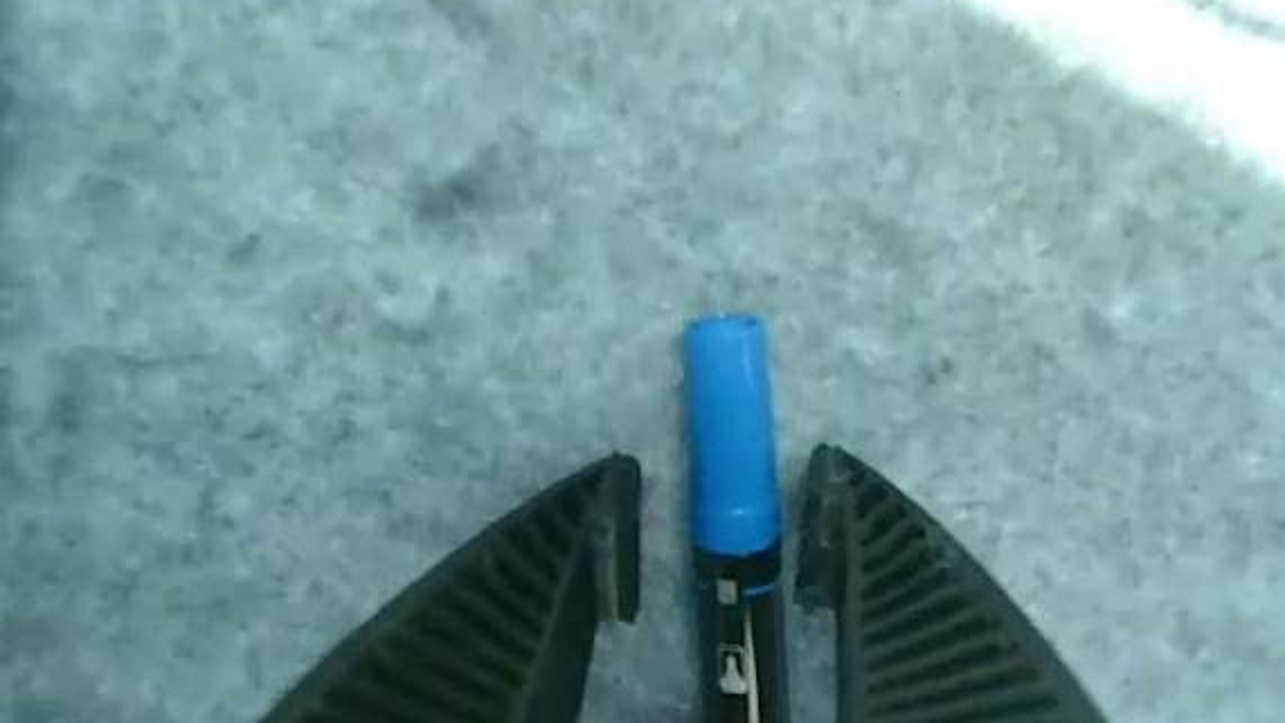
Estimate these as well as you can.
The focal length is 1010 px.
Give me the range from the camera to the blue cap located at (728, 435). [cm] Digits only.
11.2
